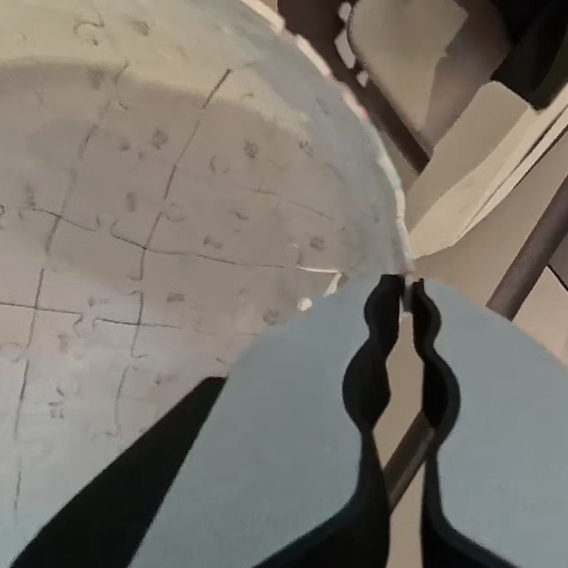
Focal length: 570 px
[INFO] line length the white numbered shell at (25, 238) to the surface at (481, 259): 191 millimetres.
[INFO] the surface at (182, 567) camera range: 67 millimetres.
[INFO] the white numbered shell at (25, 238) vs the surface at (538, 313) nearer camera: The white numbered shell at (25, 238).
